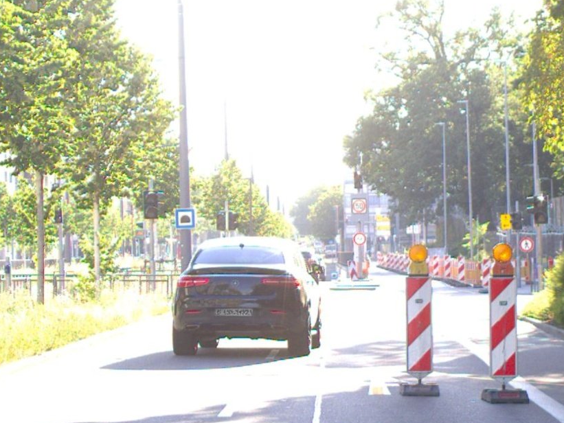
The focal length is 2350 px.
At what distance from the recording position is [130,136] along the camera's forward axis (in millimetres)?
53451

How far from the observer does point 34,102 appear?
32969 mm

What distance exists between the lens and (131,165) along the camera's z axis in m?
53.5

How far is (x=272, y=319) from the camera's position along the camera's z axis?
3296cm

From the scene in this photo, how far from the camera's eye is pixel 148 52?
43805 mm

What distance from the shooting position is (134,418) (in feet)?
72.6

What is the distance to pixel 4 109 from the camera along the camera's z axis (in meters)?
33.0

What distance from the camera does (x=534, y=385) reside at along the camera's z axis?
2808 centimetres

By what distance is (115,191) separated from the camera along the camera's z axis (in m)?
53.3
